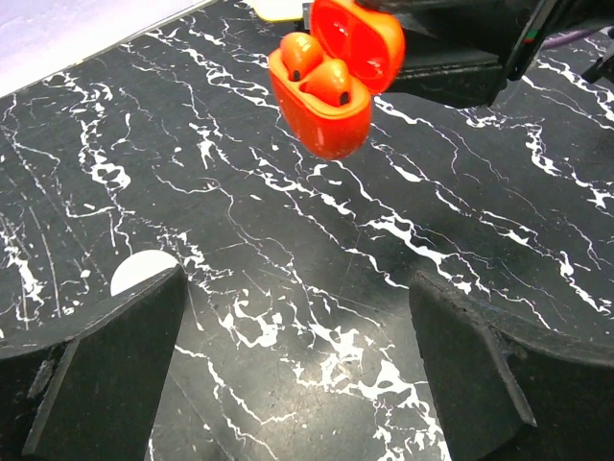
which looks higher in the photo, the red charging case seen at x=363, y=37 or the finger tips The red charging case seen at x=363, y=37.
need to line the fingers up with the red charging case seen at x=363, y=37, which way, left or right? Right.
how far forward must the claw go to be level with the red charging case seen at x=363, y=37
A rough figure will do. Around 4 centimeters.
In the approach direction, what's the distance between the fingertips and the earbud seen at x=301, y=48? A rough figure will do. Around 5 centimeters.
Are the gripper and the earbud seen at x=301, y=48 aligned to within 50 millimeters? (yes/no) No.
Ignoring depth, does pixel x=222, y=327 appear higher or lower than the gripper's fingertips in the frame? Lower.
